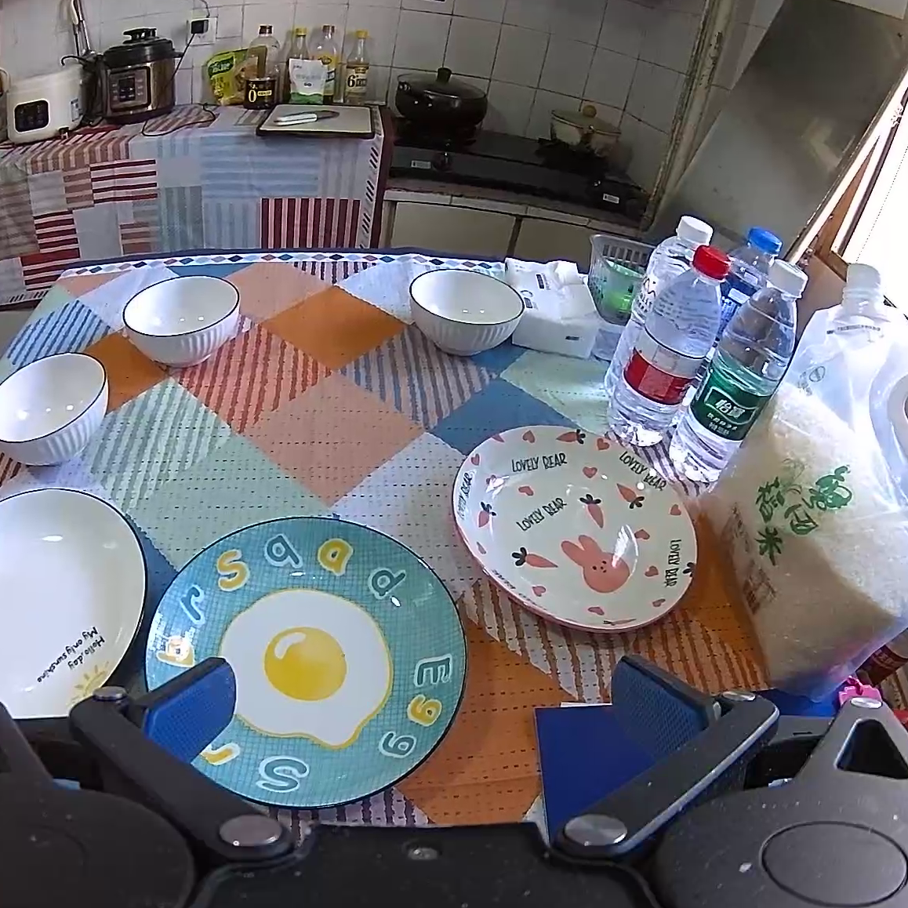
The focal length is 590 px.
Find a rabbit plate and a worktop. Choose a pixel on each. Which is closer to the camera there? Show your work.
Rabbit plate: pixel (575, 528), depth ≈ 46.1 cm
Worktop: pixel (305, 426), depth ≈ 50.7 cm
Comparison: 46.1 < 50.7
Closer: rabbit plate
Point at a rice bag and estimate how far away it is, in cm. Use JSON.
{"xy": [822, 536], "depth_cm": 32.8}
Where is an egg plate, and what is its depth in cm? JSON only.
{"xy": [306, 662], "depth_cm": 36.3}
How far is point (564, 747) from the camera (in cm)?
35.1
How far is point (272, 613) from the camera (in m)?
0.383
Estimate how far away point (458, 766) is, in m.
0.339
